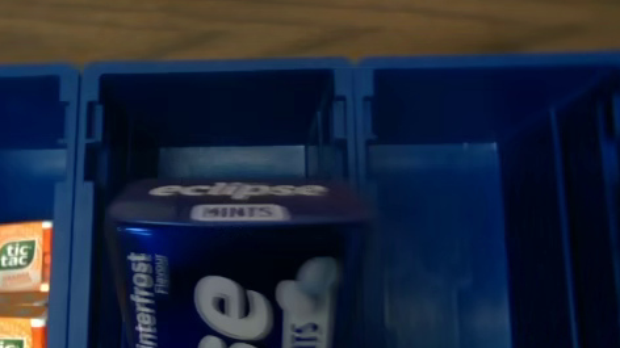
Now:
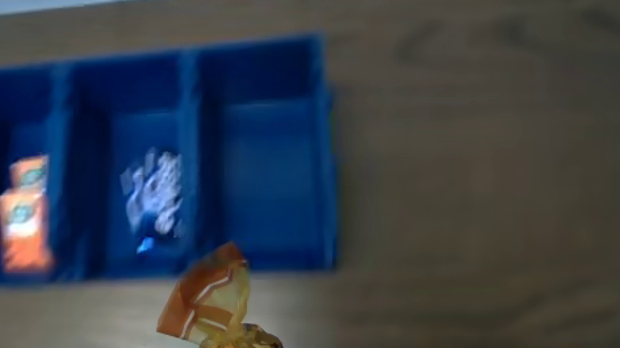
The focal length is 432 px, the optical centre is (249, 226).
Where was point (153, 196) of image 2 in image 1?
hidden
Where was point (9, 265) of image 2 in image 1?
out of view
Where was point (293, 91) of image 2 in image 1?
[489, 127]
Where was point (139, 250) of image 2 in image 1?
out of view
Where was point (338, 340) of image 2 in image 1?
out of view
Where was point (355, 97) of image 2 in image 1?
hidden
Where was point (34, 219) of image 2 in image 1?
out of view
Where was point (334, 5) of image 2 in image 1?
out of view
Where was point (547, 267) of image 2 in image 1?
out of view
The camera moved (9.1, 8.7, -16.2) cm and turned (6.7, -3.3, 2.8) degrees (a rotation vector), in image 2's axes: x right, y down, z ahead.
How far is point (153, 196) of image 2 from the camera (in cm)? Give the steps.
In image 1: hidden, so can't triangulate
Estimated depth ≈ 32.4 cm
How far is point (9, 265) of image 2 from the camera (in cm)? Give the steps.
In image 1: out of view, so can't triangulate
Estimated depth ≈ 34.6 cm
